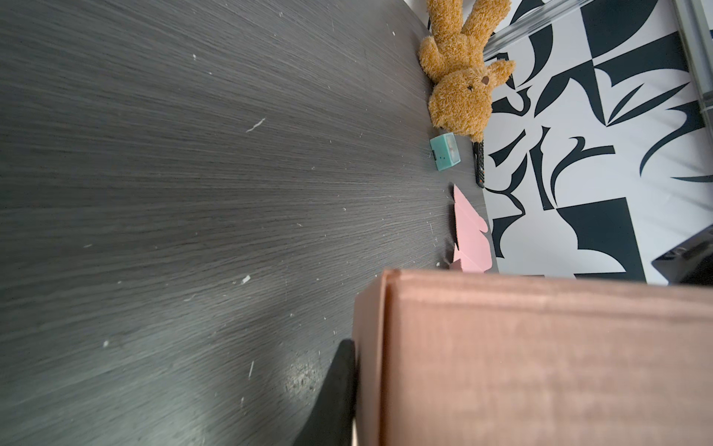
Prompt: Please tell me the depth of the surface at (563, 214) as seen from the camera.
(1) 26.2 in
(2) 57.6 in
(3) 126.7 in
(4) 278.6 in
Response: (1)

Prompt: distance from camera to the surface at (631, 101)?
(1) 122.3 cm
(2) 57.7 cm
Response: (2)

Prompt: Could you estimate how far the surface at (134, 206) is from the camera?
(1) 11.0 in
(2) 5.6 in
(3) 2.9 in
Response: (2)

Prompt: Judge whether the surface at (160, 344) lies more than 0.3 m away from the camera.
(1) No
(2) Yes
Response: (1)

